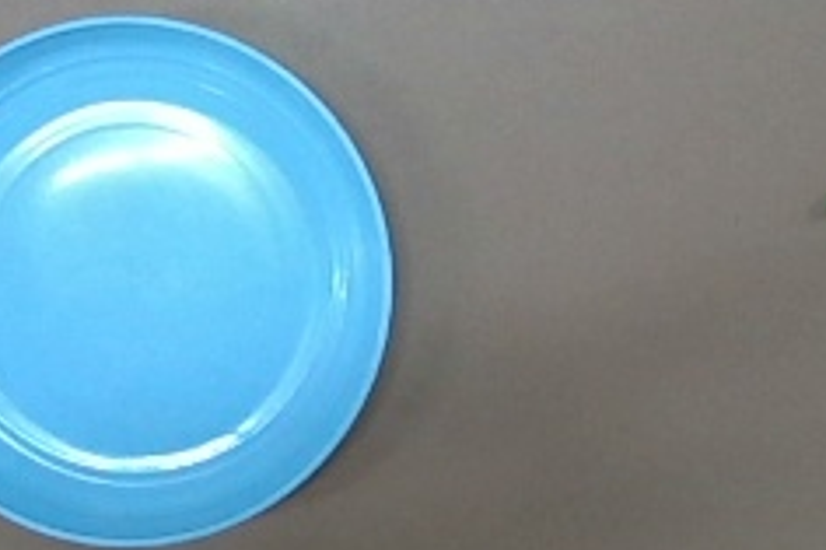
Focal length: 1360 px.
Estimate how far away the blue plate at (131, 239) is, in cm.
51.0
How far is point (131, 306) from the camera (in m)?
0.522
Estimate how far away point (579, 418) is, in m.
0.522
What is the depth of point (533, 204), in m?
0.521
